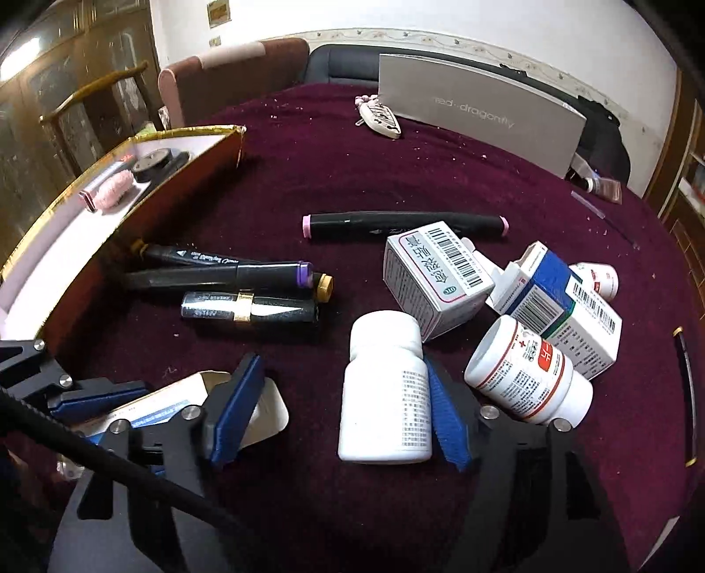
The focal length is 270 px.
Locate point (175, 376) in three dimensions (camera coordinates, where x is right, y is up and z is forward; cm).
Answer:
(-8.6, -4.6, 11.9)

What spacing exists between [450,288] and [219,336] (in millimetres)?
117

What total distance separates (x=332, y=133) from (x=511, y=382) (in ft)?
1.05

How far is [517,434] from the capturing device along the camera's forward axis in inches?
2.40

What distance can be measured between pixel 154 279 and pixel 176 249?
0.089ft

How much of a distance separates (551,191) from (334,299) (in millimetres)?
283

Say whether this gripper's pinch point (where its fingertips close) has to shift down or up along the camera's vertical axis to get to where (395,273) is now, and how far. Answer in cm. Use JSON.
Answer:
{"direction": "up", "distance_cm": 4.5}

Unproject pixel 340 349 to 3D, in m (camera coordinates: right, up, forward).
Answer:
(0.001, -0.029, 0.129)

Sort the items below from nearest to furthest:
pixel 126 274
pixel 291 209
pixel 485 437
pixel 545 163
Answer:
pixel 485 437, pixel 126 274, pixel 291 209, pixel 545 163

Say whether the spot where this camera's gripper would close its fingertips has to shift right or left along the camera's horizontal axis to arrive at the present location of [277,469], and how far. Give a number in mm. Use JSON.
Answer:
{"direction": "left", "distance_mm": 27}

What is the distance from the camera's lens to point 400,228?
0.17m

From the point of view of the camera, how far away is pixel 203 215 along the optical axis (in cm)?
20.2

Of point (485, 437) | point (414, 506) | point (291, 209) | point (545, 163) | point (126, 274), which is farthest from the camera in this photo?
point (545, 163)

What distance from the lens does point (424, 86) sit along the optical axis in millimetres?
272

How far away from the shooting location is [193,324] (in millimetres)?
138

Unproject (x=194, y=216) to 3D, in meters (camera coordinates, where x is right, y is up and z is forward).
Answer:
(-0.123, 0.063, 0.202)

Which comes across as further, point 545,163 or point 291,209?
point 545,163

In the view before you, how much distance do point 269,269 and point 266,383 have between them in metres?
0.05

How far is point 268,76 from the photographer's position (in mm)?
1158

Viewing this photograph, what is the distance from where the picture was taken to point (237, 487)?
0.09 m

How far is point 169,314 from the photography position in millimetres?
143

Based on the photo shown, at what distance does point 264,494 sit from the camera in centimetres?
8.7

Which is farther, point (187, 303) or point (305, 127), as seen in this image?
point (305, 127)

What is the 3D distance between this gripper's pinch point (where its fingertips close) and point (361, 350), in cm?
3.4

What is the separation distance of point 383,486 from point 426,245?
109mm

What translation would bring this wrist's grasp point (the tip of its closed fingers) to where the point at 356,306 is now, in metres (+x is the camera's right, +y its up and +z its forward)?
(0.008, 0.028, 0.015)

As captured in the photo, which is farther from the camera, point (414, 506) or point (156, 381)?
point (156, 381)
